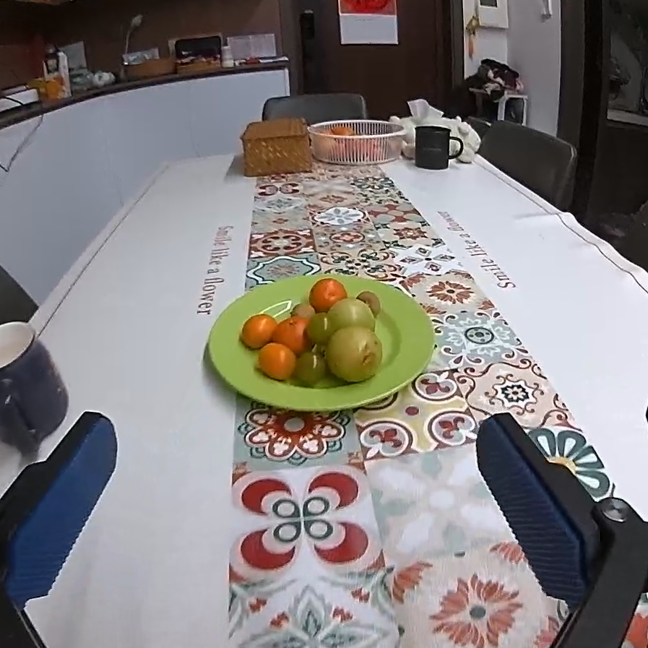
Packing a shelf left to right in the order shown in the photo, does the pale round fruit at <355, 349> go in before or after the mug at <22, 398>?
After
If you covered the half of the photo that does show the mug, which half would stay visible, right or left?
Right
